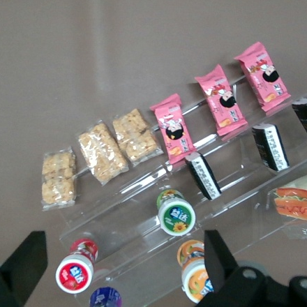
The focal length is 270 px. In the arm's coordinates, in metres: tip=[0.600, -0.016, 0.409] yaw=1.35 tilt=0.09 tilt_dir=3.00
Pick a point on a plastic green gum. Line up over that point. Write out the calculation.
Plastic green gum: at (175, 213)
Spot straight below the gripper: (142, 161)
Error right in the image ≈ 0.051 m
Error up in the image ≈ -0.067 m
Image right, in the arm's axes = (cos(yaw), sin(yaw)) = (cos(1.35), sin(1.35)) = (0.219, 0.976)
Image up, in the arm's axes = (-sin(yaw), cos(yaw)) = (-0.976, 0.219)
Move = error right · image right + error up · image up = 0.051 · (0.219, 0.976) + (-0.067) · (-0.976, 0.219) = (0.077, 0.035) m
New position = tip + move = (0.600, -0.016) + (0.077, 0.035) = (0.677, 0.019) m
Distance to move = √(0.077² + 0.035²) = 0.085 m
Lined up before the move (within 0.02 m)? 0.085 ≥ 0.02, so no
